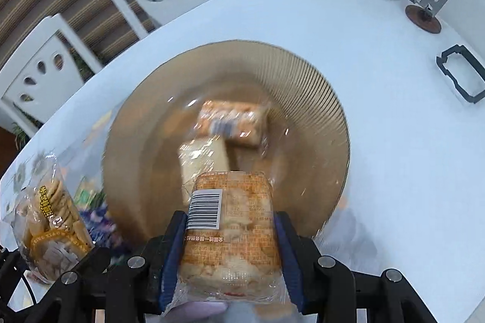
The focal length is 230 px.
Q1. need width of the biscuit bag at 229,259
A1. Around 0.041 meters

Q2. How far does the biscuit bag at 229,259 lie from the point of view of this shot?
A2. Around 0.092 meters

